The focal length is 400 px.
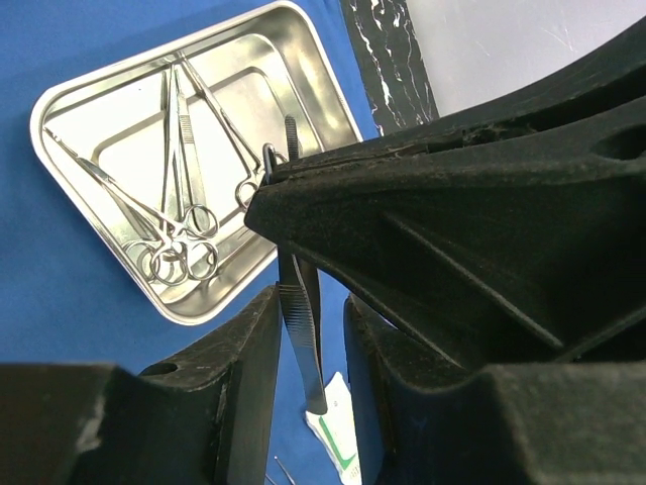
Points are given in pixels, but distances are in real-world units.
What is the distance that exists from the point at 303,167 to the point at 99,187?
207 mm

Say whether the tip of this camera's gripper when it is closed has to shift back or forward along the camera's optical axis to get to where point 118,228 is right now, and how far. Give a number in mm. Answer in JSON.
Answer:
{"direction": "forward", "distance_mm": 113}

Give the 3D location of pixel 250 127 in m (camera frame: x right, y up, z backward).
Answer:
(-0.055, 0.100, -0.338)

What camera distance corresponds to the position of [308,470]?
1.230 ft

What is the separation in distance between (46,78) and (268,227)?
21.9 centimetres

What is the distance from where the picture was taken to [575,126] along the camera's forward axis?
0.242ft

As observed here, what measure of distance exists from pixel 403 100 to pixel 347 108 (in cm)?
18.2

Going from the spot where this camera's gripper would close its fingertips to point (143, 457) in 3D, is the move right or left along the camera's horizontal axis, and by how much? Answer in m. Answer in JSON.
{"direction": "left", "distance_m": 0.017}

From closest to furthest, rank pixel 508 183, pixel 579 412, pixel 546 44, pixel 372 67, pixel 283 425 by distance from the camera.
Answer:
pixel 579 412 < pixel 508 183 < pixel 283 425 < pixel 372 67 < pixel 546 44

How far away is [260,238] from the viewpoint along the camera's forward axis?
1.112ft

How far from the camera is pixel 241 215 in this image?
331 millimetres

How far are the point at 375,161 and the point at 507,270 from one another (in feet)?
0.130

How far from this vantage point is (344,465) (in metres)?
0.405

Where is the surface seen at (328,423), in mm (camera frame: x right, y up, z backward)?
(13, -175, -386)

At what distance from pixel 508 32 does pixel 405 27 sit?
13.6cm

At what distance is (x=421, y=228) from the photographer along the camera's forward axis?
0.091m

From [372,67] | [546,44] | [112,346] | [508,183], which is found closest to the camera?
[508,183]

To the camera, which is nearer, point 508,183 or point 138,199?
point 508,183

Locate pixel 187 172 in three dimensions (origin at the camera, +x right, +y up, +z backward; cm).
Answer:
(-9.6, 5.4, -29.6)

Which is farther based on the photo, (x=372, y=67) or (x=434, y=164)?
(x=372, y=67)

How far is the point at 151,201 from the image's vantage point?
0.278 metres

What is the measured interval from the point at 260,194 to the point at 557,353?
0.077 metres

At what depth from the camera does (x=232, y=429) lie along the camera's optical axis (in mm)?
69

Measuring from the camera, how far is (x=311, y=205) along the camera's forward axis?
0.094m

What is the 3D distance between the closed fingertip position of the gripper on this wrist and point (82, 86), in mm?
175

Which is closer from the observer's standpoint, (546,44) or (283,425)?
(283,425)

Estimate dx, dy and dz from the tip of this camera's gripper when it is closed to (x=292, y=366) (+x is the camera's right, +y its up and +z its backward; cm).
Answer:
(-2.0, -9.2, -21.3)
